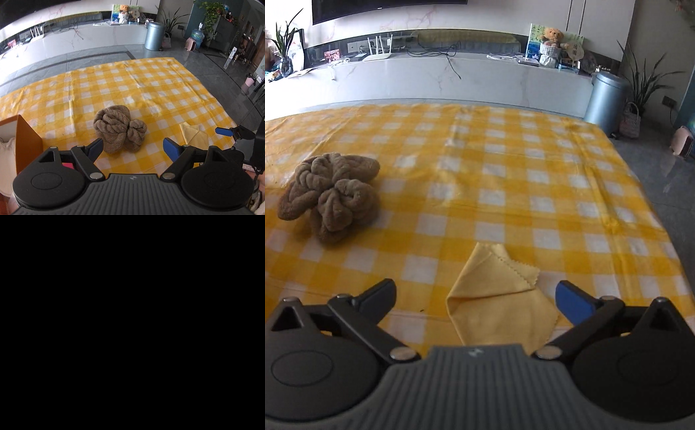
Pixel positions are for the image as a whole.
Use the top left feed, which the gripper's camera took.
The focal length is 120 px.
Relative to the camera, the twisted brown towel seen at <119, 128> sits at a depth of 263 mm.
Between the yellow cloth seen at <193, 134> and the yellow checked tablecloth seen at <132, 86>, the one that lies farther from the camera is the yellow checked tablecloth.
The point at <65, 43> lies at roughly 1195 mm from the camera.
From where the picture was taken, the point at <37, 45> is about 1004 mm away.
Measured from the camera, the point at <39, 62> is 1151 mm away.
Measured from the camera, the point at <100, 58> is 1272 mm away.
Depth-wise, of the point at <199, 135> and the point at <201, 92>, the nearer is the point at <199, 135>.
